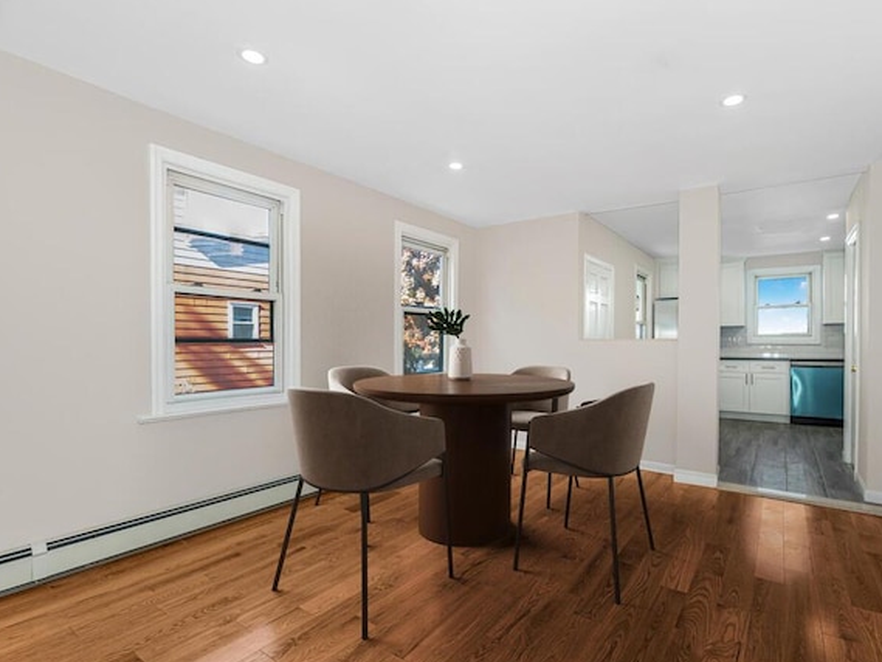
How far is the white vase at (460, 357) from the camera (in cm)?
278.3
